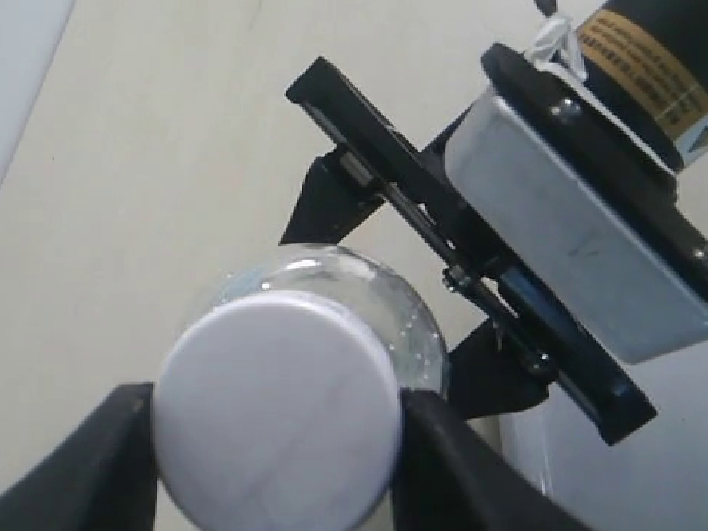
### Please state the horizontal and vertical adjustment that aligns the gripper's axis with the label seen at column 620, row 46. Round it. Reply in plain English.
Go 10 cm to the right and 5 cm up.

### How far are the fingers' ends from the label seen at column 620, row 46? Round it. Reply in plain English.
It's 16 cm.

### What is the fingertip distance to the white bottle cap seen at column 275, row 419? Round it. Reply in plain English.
About 2 cm straight-line.

